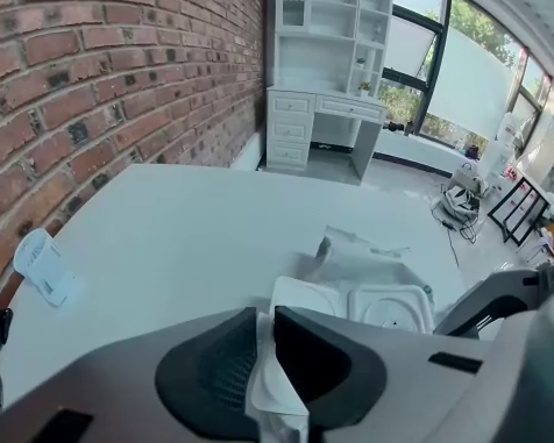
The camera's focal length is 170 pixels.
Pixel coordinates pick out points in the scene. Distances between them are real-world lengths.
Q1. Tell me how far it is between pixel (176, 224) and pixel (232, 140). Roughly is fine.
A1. Approx. 98cm

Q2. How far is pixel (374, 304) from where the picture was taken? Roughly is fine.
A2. Approx. 11cm

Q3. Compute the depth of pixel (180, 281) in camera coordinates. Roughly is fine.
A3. Approx. 15cm

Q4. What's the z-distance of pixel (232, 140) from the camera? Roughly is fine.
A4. Approx. 102cm

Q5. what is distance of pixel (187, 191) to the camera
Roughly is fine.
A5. Approx. 24cm

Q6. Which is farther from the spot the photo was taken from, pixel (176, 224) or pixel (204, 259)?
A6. Pixel (176, 224)

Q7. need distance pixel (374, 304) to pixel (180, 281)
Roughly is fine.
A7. Approx. 16cm

